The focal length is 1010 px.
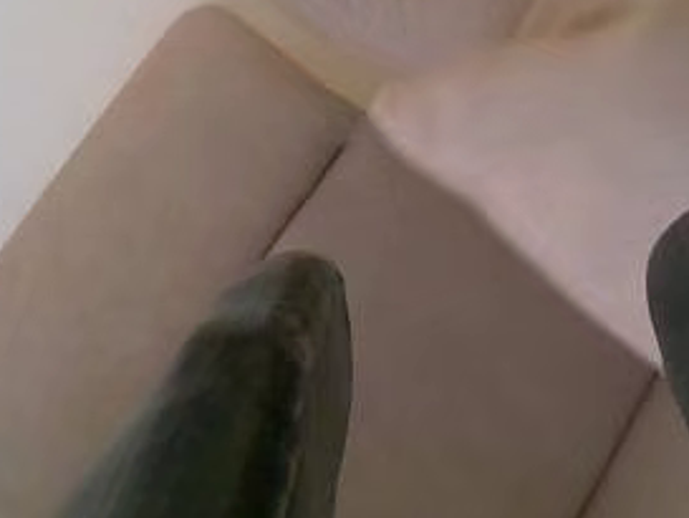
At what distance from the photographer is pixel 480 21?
2.195ft

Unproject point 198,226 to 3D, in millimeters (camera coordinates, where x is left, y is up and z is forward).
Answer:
(128, 30, 909)

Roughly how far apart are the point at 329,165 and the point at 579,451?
1.134 ft

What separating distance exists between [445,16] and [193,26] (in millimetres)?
357

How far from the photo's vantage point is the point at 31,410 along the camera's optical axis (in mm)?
909

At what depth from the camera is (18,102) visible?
94.1cm

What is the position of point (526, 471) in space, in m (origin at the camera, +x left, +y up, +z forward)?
(-0.165, -0.191, 0.926)

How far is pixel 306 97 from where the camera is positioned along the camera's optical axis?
909 mm

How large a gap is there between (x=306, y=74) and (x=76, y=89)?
220mm

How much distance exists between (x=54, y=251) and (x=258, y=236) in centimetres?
18.6

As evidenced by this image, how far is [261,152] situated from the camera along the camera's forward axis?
90.9 centimetres

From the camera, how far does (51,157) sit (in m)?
0.96

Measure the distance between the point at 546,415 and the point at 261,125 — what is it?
0.37 meters

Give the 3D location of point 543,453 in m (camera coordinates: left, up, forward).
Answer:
(-0.182, -0.175, 0.927)

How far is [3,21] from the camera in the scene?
92.6 cm

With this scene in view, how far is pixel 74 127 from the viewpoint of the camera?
956mm

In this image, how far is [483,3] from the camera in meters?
0.67
